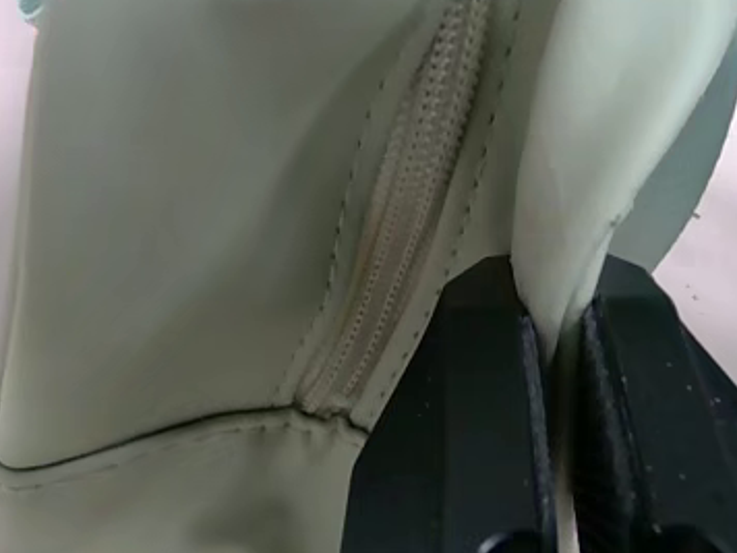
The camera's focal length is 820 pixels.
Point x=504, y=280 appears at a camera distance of 3.2 in.
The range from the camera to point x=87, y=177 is 3.5 in.
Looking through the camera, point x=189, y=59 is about 3.3 in away.
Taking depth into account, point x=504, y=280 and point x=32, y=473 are 2.9 in apart.
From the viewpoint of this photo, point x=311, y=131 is 3.6 in away.
